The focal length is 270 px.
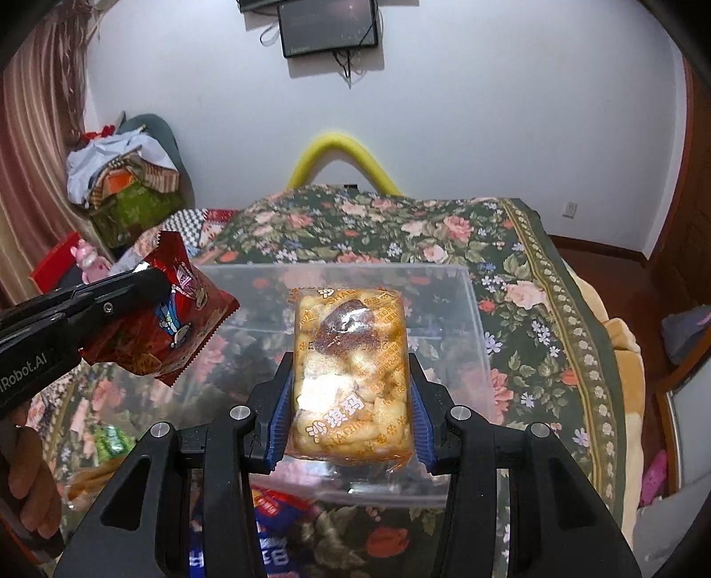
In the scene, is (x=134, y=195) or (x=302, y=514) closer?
(x=302, y=514)

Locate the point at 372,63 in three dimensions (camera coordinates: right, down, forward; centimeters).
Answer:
(10.4, -97.3, 84.8)

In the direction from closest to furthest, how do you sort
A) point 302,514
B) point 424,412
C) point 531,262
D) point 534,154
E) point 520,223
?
point 424,412
point 302,514
point 531,262
point 520,223
point 534,154

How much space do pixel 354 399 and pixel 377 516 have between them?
121 millimetres

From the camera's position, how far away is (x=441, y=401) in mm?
82

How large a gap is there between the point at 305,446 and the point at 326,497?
0.107 meters

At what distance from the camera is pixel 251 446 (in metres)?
0.066

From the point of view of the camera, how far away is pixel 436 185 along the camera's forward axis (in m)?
1.212

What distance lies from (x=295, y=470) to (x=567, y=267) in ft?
1.326

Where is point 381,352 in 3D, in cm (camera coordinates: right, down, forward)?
(1.3, 2.2, 10.2)

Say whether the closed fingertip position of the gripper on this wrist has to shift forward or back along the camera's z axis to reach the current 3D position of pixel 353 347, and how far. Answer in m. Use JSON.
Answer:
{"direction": "back", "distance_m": 0.025}

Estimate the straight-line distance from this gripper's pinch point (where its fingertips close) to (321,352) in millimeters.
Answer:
31

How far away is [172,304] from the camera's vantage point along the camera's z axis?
0.407 feet

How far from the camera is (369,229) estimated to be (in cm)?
47.2

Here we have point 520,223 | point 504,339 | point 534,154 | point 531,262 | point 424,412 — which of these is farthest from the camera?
point 534,154

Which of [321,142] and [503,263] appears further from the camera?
[321,142]

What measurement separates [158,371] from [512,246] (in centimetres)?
42.1

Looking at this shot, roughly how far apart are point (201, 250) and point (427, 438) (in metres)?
0.503

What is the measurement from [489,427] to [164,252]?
155 millimetres

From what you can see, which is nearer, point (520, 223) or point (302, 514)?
point (302, 514)

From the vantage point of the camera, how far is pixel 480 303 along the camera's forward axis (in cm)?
27.9

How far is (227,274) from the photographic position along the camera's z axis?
22.2cm

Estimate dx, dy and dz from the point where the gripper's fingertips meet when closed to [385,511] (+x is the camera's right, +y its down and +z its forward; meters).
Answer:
(0.024, 0.109, 0.012)

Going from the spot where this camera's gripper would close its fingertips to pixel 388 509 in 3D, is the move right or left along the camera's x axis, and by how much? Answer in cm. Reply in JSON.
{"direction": "right", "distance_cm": 2.7}

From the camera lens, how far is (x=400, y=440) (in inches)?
3.32

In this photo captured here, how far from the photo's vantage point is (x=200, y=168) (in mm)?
1292

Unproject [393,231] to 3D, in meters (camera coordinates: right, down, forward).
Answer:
(0.071, -0.099, 0.416)
